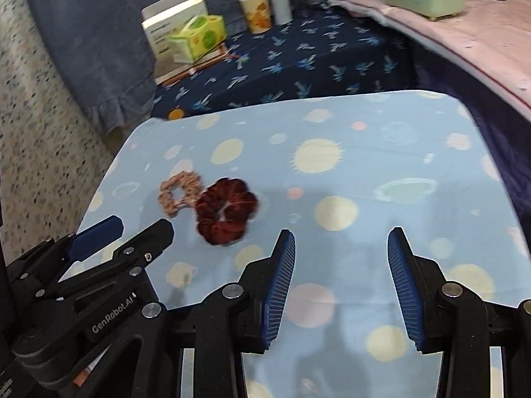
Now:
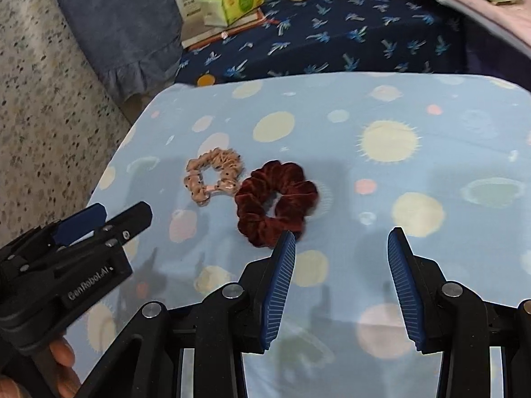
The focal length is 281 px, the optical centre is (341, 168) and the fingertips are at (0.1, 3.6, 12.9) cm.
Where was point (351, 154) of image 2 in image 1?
[285, 168]
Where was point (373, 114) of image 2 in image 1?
[306, 135]
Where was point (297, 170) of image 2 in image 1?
[241, 184]
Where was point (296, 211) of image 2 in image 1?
[239, 215]
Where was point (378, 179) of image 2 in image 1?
[305, 187]
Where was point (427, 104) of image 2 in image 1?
[353, 121]
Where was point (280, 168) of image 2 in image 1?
[228, 183]
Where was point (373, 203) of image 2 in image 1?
[299, 206]
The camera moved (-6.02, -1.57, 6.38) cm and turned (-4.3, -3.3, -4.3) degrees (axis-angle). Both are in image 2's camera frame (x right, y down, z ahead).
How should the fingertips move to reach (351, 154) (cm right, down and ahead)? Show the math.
Same point in image 1: (285, 168)
Lens distortion: small
Without the rotation = (285, 168) rotated by (4.3, 3.3, 4.3) degrees = (302, 143)
Shift in x = 302 - 351 = -49 px
Pixels from centre = 302 - 341 = -39 px
Depth = (focal length * move right - pixels from centre * move ahead) / shift = (281 * (-6.02) - (-39) * 6.38) / (-49) = (-1691.62 - (-248.82)) / (-49) = -1442.8 / (-49) = 29.4 cm
Right of the camera = (x - centre x) * depth / focal length = (351 - 341) * 29.4 / 281 = 1.0 cm
Down from the camera = (y - centre y) * depth / focal length = (154 - 168) * 29.4 / 281 = -1.5 cm
Offset = (right, down, depth) - fingertips = (1.0, -1.5, 29.4) - (0.1, 3.6, 12.9) = (0.9, -5.1, 16.5) cm
Is that point where the fingertips would close? no
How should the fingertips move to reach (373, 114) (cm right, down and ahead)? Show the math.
Same point in image 1: (306, 135)
Lens distortion: small
Without the rotation = (306, 135) rotated by (4.3, 3.3, 4.3) degrees = (325, 112)
Shift in x = 325 - 373 = -48 px
Pixels from centre = 325 - 341 = -16 px
Depth = (focal length * move right - pixels from centre * move ahead) / shift = (281 * (-6.02) - (-16) * 6.38) / (-48) = (-1691.62 - (-102.08)) / (-48) = -1589.54 / (-48) = 33.1 cm
Right of the camera = (x - centre x) * depth / focal length = (373 - 341) * 33.1 / 281 = 3.8 cm
Down from the camera = (y - centre y) * depth / focal length = (114 - 168) * 33.1 / 281 = -6.4 cm
Offset = (right, down, depth) - fingertips = (3.8, -6.4, 33.1) - (0.1, 3.6, 12.9) = (3.7, -10.0, 20.2) cm
Is that point where the fingertips would close? no
